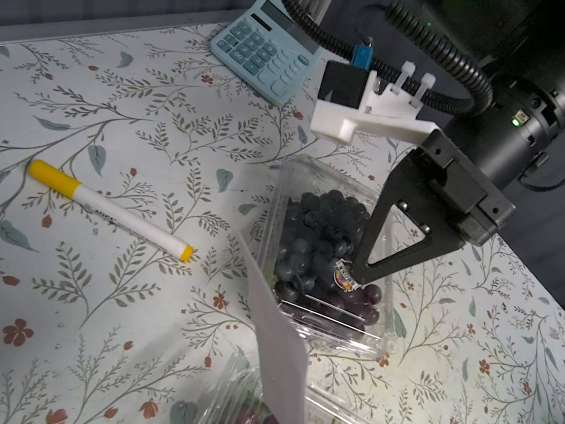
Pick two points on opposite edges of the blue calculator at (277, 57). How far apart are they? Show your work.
Actual size ≈ 12.0 cm
Opposite edges: (238, 18), (302, 82)
Size in the image = √((302 - 238)² + (82 - 18)²) = 91 px
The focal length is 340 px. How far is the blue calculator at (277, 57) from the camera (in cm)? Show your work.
Depth = focal length · actual size / size in the image = 340 · 12.0 / 91 = 44.8 cm
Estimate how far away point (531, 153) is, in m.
0.212
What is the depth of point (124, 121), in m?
0.344
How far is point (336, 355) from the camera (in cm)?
34.1
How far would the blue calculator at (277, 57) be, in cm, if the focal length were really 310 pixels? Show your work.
Depth = focal length · actual size / size in the image = 310 · 12.0 / 91 = 40.9 cm
